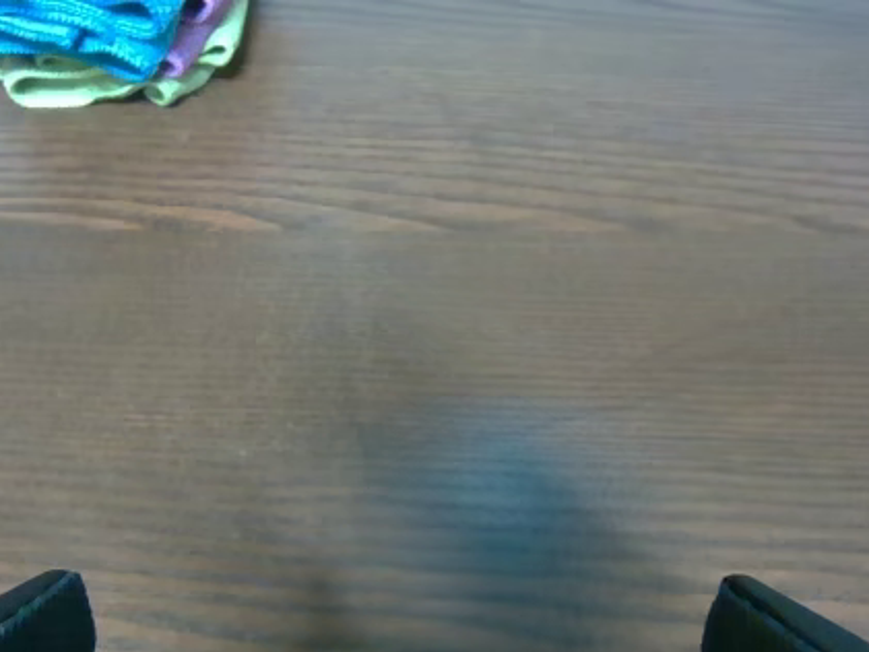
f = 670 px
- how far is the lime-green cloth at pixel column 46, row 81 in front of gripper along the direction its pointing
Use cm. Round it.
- About 30 centimetres, forward only.
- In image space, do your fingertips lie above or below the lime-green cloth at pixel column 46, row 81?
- In the picture, the fingertips are below the lime-green cloth at pixel column 46, row 81.
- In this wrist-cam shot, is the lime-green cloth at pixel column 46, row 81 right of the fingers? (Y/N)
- N
